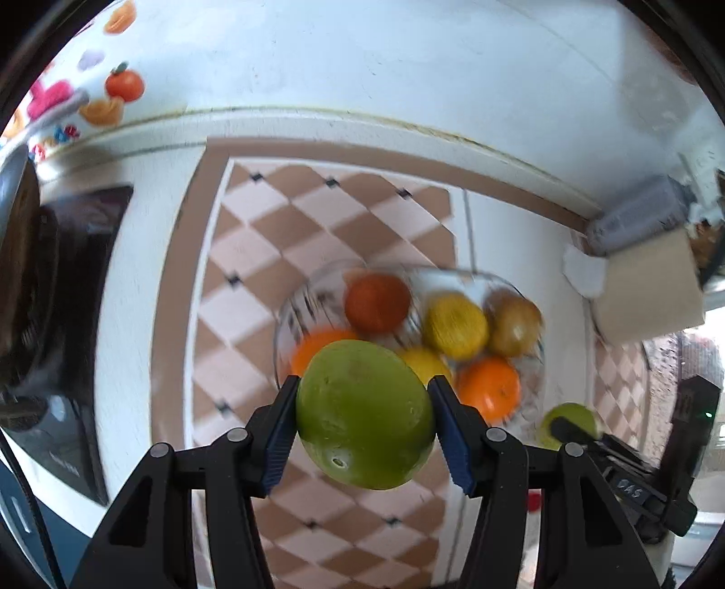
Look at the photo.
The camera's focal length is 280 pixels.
Between the white counter at (141, 281) and the cloth at (254, 254), what's the distance in cm? Answer in a sentence.
Answer:
The cloth at (254, 254) lies at a distance from the white counter at (141, 281) of about 13.4cm.
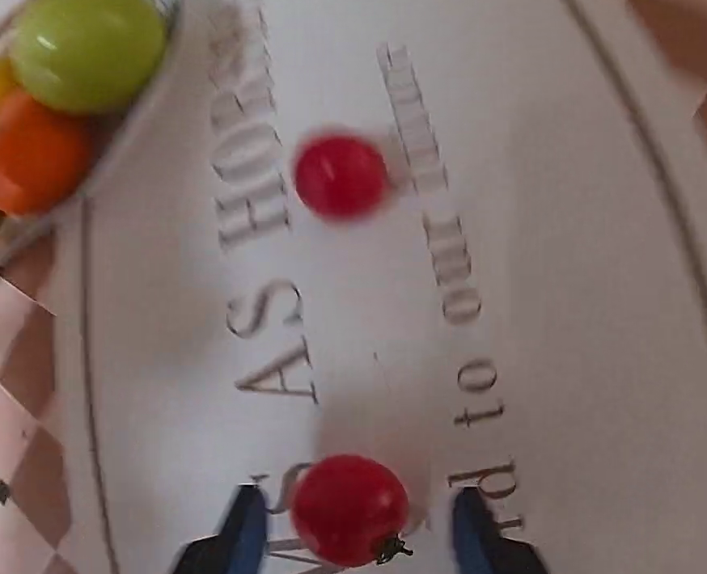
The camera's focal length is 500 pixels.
Between the point at (395, 495) and the point at (177, 496), what's the distance in cm? Answer in a sentence.
Answer:
The point at (177, 496) lies at a distance from the point at (395, 495) of about 8.9cm.
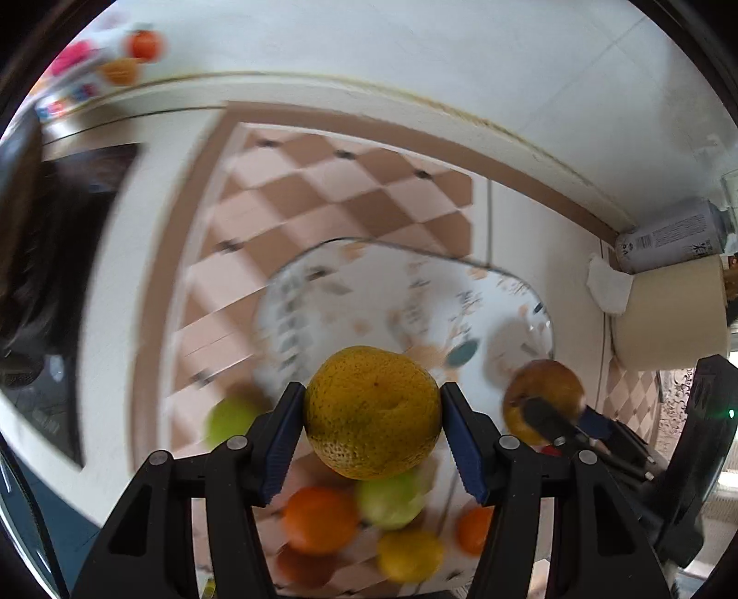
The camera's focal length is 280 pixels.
Between the apple at (544, 392) and the counter at (350, 184), what's the distance in cm? Answer in a sentence.
Answer:
The counter at (350, 184) lies at a distance from the apple at (544, 392) of about 24.3cm.
